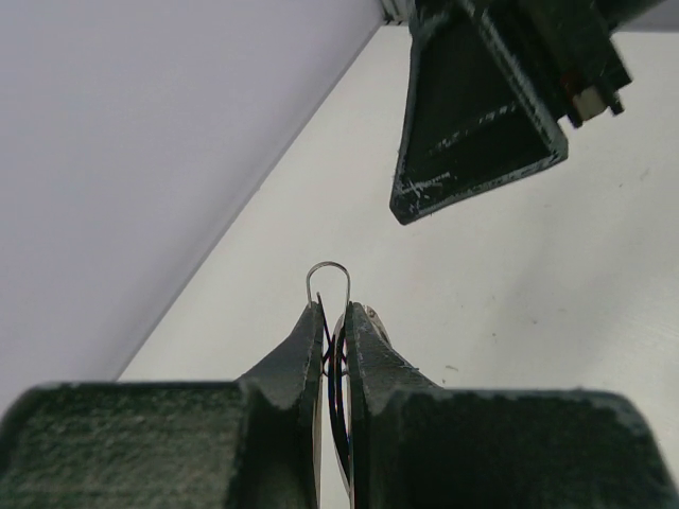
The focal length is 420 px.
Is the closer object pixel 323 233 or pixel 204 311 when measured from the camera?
pixel 323 233

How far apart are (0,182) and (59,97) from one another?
13.3cm

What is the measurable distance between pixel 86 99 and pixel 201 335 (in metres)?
0.372

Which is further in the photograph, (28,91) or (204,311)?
(204,311)

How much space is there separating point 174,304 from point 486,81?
687 millimetres

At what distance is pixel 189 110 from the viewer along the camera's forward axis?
0.650 meters

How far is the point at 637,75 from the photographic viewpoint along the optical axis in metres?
0.495

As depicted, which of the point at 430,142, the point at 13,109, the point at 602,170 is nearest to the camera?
the point at 430,142

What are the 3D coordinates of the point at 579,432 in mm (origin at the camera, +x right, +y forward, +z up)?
(19, 32, -13)

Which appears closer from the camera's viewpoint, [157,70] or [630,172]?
[630,172]

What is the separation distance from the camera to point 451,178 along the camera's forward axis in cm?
16.9

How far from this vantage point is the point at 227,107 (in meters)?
0.689

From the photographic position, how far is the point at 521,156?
0.483ft

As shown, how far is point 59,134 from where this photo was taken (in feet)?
1.802

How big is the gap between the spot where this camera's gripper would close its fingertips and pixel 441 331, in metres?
0.346

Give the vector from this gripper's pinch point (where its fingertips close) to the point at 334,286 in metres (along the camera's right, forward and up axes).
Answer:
(-0.007, 0.422, -0.020)

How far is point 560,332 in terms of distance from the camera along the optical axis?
41.0 centimetres

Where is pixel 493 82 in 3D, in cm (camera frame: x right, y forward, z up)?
(5.2, 14.0, 6.0)

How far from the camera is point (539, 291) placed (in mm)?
438

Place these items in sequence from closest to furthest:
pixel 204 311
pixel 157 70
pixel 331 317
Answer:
pixel 331 317 < pixel 157 70 < pixel 204 311

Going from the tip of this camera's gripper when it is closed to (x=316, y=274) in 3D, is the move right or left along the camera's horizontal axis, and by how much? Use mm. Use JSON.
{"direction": "left", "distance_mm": 33}

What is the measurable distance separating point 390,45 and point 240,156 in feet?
1.127

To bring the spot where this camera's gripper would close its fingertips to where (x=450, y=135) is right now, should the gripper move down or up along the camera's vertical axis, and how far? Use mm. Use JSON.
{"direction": "up", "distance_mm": 65}

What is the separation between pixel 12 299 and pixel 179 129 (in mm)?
342

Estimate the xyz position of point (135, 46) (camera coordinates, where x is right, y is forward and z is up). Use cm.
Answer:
(-28.3, 57.0, 29.5)

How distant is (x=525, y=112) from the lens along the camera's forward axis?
139 mm

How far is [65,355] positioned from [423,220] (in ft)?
1.959
